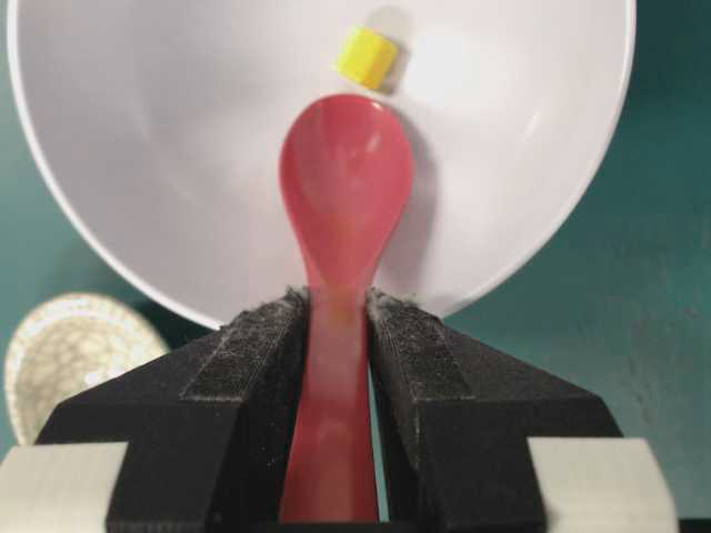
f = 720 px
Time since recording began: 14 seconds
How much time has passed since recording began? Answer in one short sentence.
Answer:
14 seconds have passed since recording began.
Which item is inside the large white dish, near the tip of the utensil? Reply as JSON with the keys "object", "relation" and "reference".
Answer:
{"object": "small yellow block", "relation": "in", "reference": "white bowl"}
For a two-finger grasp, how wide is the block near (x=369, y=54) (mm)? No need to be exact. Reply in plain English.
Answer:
Close to 16 mm.
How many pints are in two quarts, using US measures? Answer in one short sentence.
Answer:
There are four pints in two quarts.
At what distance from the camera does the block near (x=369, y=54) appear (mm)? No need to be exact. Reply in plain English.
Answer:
It's 199 mm away.
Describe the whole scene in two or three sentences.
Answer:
A gripper with dark fingers holds a red spoon over a white bowl that has a small yellow block in it. A smaller round object with a pale, crackle-patterned inside is at the lower left. Everything sits on a dark green-blue surface.
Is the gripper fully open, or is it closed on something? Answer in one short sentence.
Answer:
The gripper is closed on something.
